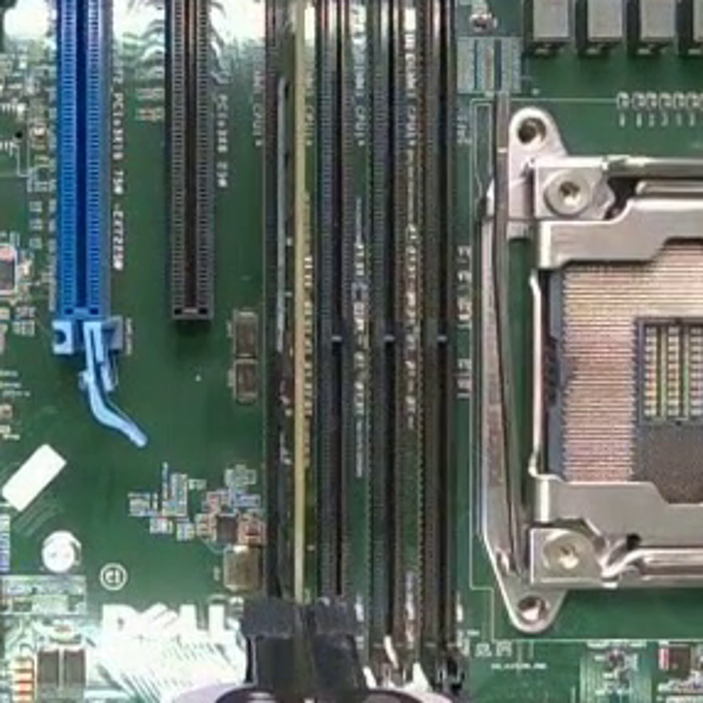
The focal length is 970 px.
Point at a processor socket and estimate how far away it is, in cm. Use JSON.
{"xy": [687, 455], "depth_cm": 19.1}
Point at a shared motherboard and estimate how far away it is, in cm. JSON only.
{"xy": [141, 163], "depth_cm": 19.2}
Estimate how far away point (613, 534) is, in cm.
18.8
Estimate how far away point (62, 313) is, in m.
0.182
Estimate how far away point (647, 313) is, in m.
0.190
